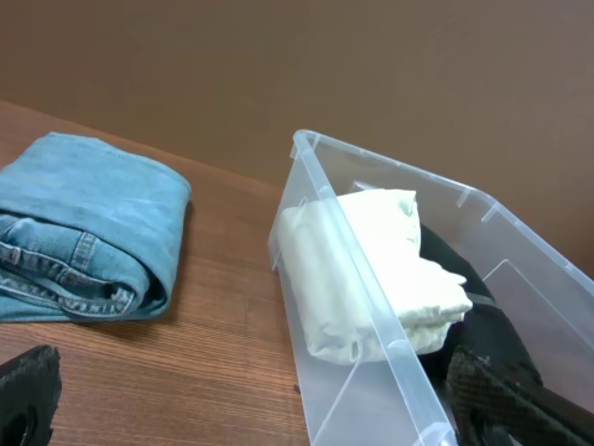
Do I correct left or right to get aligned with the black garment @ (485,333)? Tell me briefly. right
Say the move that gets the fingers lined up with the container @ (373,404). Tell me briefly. Correction is 2.4 in to the right and 4.3 in down.
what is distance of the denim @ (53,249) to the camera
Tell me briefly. It's about 11.1 in away.
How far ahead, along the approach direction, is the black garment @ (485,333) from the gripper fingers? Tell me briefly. About 7.5 in, forward only.
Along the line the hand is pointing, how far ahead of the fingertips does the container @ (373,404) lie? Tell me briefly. 3.1 in along the approach axis.
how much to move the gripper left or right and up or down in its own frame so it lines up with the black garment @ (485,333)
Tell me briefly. You'd move 7.5 in to the right and 6.2 in down.
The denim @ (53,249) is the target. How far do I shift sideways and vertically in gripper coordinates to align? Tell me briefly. Shift 5.7 in to the left and 2.7 in down.
